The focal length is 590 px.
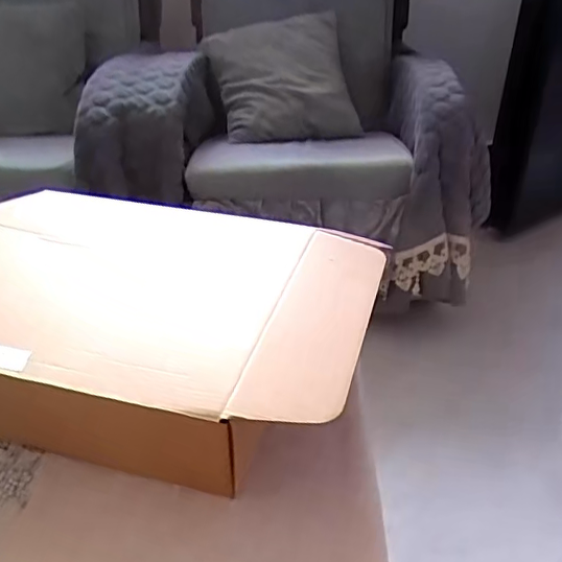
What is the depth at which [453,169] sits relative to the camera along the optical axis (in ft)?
4.103

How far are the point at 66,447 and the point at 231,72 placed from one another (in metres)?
1.268

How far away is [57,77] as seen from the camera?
1.528 meters

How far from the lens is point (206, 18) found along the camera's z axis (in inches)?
79.56

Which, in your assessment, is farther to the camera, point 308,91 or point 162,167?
point 308,91

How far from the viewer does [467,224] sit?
52.82 inches

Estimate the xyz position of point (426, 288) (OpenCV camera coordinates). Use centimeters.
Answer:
(34.3, 1.8, 136.6)

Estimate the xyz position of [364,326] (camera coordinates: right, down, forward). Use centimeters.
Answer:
(6.5, 3.5, 45.4)

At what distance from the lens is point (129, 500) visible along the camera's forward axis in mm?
426

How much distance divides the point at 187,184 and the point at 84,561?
1.008m

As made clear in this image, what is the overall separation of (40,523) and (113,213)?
0.364 metres

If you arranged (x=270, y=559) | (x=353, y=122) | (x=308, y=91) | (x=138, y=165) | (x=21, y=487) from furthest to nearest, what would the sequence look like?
(x=353, y=122) → (x=308, y=91) → (x=138, y=165) → (x=21, y=487) → (x=270, y=559)

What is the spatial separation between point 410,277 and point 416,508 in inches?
20.22

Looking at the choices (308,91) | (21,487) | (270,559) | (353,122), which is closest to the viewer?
(270,559)

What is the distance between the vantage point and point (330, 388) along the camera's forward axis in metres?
0.402

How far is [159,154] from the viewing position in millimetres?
1248

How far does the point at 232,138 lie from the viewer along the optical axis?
1530 mm

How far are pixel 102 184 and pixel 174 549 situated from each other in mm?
1004

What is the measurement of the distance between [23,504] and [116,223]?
33.8cm

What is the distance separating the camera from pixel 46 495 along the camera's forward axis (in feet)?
1.417

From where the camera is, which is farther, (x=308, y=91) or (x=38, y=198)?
(x=308, y=91)

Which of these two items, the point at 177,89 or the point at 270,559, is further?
the point at 177,89

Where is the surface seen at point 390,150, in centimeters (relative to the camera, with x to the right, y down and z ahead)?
(26.3, -31.2, 140.1)
